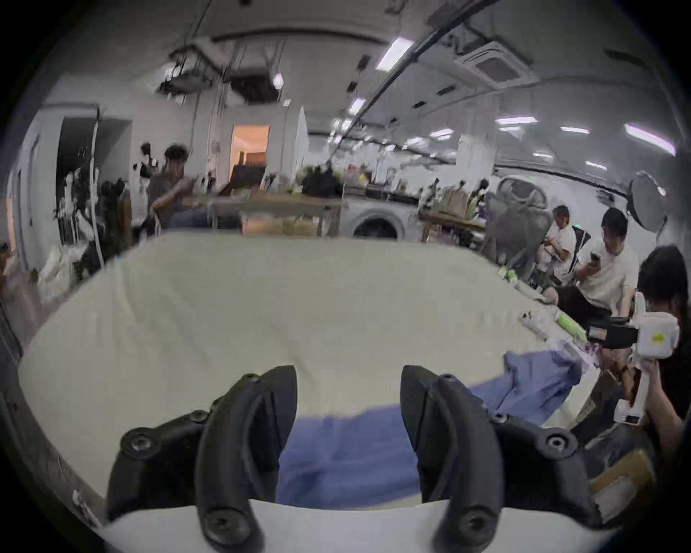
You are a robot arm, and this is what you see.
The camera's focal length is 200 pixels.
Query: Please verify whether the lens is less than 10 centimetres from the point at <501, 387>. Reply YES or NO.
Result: NO
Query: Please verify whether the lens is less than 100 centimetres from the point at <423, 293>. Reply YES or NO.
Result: YES
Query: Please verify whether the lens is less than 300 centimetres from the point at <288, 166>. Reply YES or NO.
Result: NO
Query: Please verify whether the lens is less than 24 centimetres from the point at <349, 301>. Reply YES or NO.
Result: NO
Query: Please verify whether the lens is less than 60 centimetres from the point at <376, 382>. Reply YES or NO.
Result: YES
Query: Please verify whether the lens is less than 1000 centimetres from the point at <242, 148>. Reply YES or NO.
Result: YES
